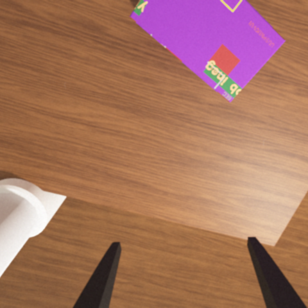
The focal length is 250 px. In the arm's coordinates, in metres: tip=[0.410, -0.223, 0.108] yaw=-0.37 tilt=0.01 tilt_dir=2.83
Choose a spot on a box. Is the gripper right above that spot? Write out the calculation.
Box: pixel (212, 38)
Where the gripper would land: (180, 124)
Offset right in the picture: about 0.026 m
Offset up in the picture: about 0.095 m
Picture right, in the arm's axes = (cos(yaw), sin(yaw)) = (cos(-0.37), sin(-0.37)) = (0.932, -0.362)
Picture up, in the arm's axes = (-sin(yaw), cos(yaw)) = (0.362, 0.932)
Move = offset right * picture right + offset up * picture up = 0.026 * (0.932, -0.362) + 0.095 * (0.362, 0.932) = (0.059, 0.079) m
New position = tip + move = (0.410, -0.223) + (0.059, 0.079) = (0.469, -0.144) m
Distance to move = sqrt(0.059^2 + 0.079^2) = 0.099 m
Lined up (within 0.02 m)? 0.099 >= 0.02, so no
